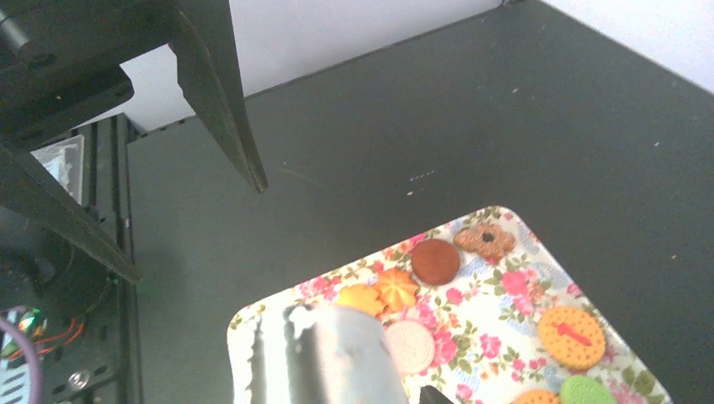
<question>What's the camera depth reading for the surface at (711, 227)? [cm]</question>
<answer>Measured from the camera, the surface at (711, 227) is 34.4 centimeters away.</answer>
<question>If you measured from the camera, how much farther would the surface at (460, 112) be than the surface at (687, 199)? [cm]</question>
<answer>Relative to the camera, the surface at (460, 112) is deeper than the surface at (687, 199) by 11.4 centimeters.</answer>
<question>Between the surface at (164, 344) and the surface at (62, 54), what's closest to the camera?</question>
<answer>Checking the surface at (164, 344) against the surface at (62, 54), the one with less depth is the surface at (62, 54).</answer>
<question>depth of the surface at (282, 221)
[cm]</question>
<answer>Measured from the camera, the surface at (282, 221) is 40.6 centimeters away.</answer>
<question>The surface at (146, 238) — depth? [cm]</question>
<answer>The surface at (146, 238) lies at roughly 41.4 centimeters from the camera.</answer>
